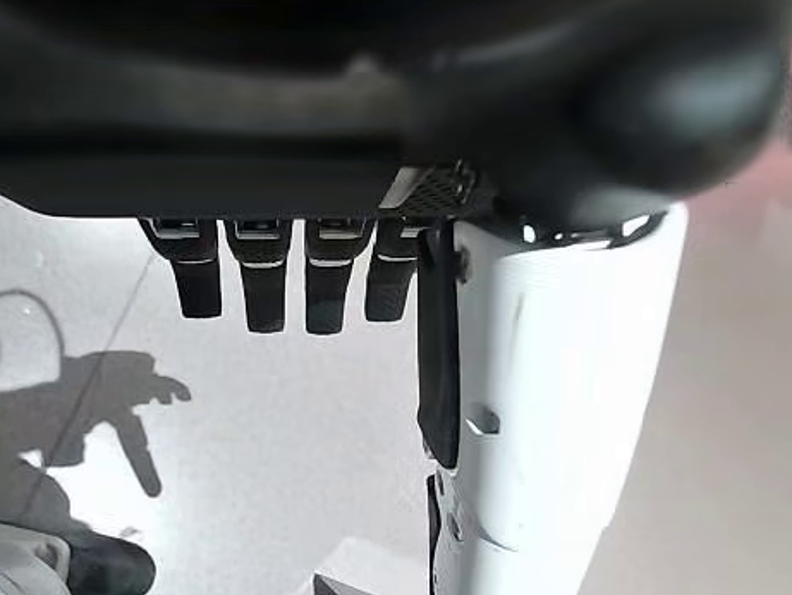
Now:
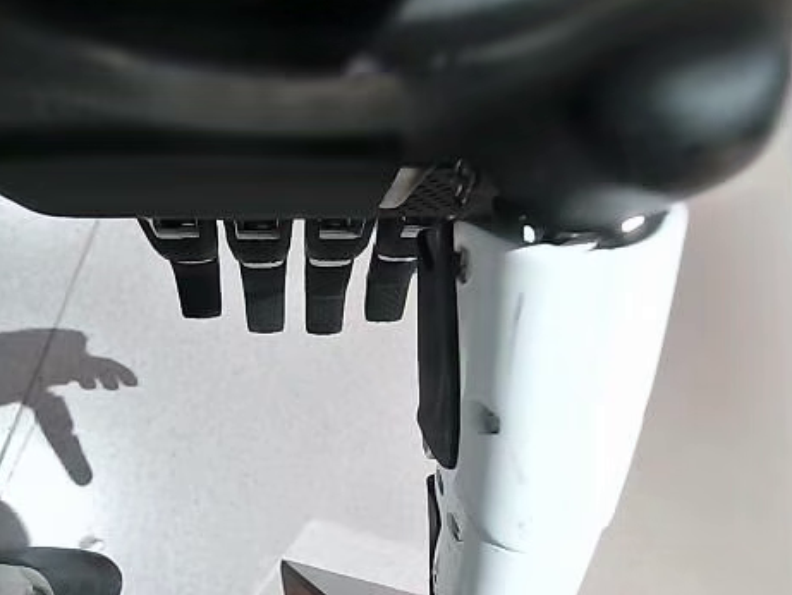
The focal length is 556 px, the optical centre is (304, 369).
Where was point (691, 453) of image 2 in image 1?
out of view
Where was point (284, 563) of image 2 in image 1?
[317, 577]
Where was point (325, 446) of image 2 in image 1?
[368, 463]
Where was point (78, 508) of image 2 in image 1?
[121, 499]
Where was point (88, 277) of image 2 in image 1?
[148, 286]
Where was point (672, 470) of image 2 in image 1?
[770, 527]
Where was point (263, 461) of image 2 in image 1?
[303, 472]
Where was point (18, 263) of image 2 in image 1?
[87, 271]
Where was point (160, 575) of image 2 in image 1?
[193, 573]
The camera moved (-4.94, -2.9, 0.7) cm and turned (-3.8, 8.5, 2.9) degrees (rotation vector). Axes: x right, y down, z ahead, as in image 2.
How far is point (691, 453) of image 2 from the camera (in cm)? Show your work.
Same point in image 1: out of view, so can't triangulate
Depth by eye ≈ 114.9 cm
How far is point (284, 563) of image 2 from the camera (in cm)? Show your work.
Same point in image 1: (317, 577)
Lens distortion: small
Without the rotation = (317, 577) rotated by (3.8, -8.5, -2.9) degrees = (244, 538)
Disparity in x = 244 - 284 = -40 px
Pixels from centre = 244 - 304 = -60 px
Depth = (focal length · move right - pixels from centre · move ahead) / disparity = (556 · (-4.94) - (-60) · 0.7) / (-40) = (-2746.64 - (-42)) / (-40) = -2704.64 / (-40) = 67.6 cm
